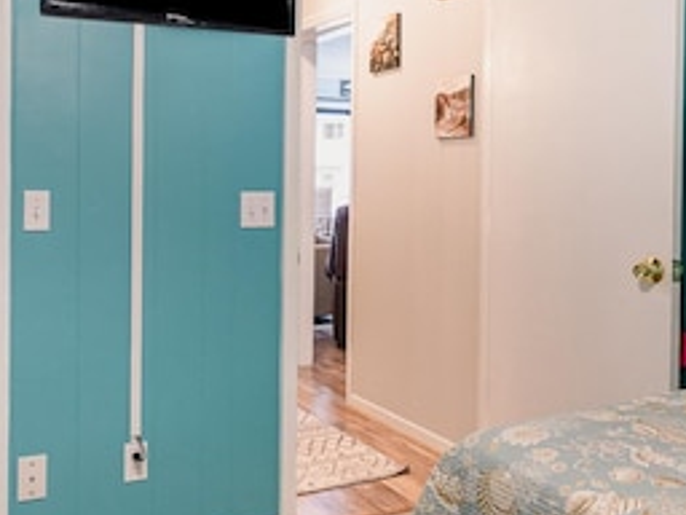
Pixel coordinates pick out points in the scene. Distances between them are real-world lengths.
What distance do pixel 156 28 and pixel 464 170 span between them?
1.52m

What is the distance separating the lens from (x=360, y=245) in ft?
14.4

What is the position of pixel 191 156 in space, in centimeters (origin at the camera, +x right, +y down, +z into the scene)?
(-47, -31, 259)

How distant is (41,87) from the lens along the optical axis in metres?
2.36

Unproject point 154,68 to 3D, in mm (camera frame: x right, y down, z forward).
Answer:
(-571, -572, 2505)

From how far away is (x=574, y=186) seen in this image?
8.89 ft

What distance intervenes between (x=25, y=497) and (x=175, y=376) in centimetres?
54

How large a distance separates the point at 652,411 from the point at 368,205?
2.62 m

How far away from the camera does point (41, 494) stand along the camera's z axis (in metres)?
2.47

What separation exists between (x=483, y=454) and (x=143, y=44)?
5.16ft

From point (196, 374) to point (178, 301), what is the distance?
0.24m

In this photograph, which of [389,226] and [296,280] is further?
[389,226]

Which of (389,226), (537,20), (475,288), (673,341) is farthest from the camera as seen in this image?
(389,226)

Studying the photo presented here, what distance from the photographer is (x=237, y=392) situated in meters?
2.74

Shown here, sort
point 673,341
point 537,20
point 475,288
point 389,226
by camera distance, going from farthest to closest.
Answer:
point 389,226 → point 475,288 → point 537,20 → point 673,341

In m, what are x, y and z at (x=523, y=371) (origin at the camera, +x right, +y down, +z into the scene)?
(0.61, 0.38, 2.95)

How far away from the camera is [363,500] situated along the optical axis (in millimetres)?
3204

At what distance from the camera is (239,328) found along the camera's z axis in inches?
107

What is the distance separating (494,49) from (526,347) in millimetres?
1074

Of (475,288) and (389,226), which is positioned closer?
(475,288)

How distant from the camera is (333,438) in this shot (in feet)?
12.9

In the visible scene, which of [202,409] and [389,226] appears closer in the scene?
[202,409]

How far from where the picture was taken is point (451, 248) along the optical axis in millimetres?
3664
